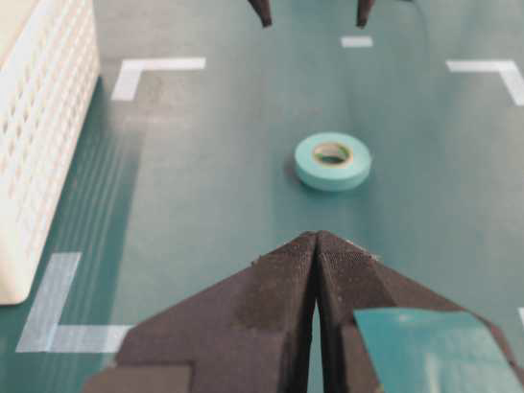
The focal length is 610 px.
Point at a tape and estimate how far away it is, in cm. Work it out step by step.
Pixel: (331, 160)
Opposite edges: (295, 161), (371, 161)
Size in the image = 371 - 295 = 76 px
True size ≈ 5.4 cm
Depth = focal length * true size / size in the image = 610 * 5.4 / 76 = 43.3 cm
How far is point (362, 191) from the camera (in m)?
0.422
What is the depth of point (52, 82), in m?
0.386
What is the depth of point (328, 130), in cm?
47.1
